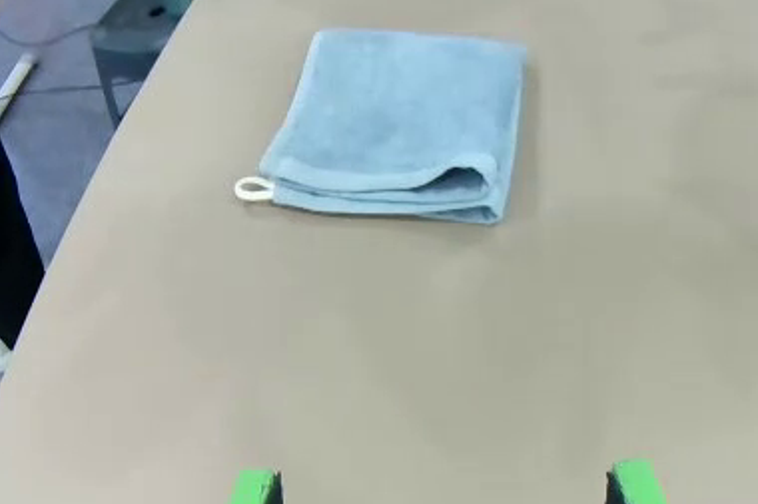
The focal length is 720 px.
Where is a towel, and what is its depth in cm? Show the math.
Location: (399, 126)
Edge pixels: (287, 117), (516, 133)
Size in the image = √((516 − 287)² + (133 − 117)²) = 230 px
True size ≈ 17.9 cm
Depth = focal length × true size ÷ size in the image = 720 × 17.9 ÷ 230 = 56.0 cm
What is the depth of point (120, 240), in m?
0.496
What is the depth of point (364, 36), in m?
0.593
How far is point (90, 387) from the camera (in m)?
0.436
